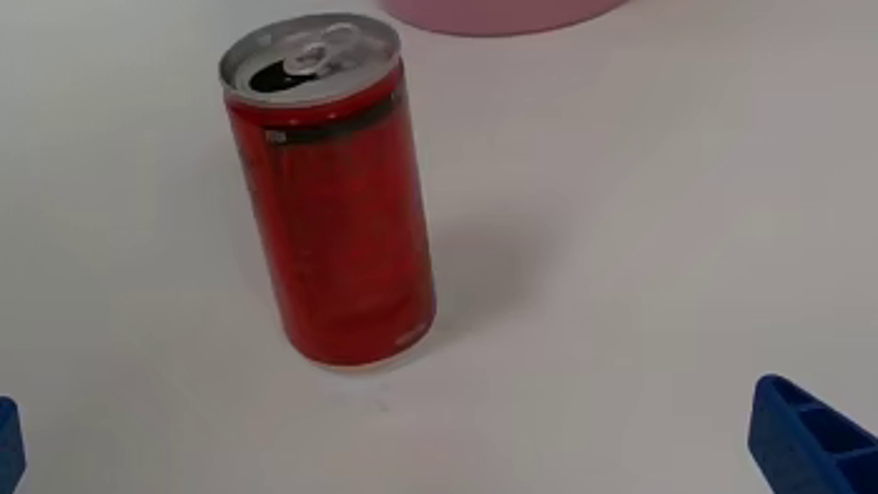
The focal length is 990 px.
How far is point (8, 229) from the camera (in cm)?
41.0
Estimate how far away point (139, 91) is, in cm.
49.7
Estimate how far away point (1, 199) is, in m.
0.431
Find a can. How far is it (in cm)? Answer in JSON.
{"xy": [322, 134], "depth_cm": 26.6}
